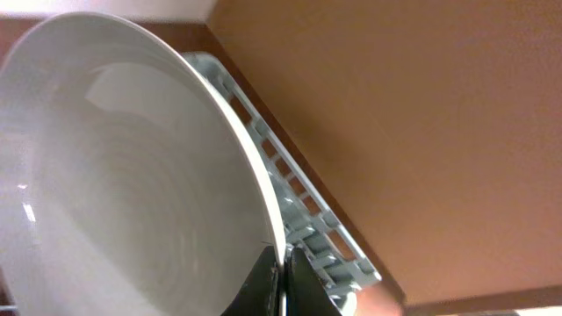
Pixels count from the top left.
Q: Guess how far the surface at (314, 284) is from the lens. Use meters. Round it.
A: About 0.07 m.
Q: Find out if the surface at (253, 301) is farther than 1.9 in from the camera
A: Yes.
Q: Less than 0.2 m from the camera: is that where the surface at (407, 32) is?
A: No.
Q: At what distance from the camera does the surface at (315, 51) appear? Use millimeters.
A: I'd say 551 mm.
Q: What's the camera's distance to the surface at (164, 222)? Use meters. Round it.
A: Maybe 0.15 m.
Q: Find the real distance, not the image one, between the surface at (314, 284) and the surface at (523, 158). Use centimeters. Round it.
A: About 47 cm.
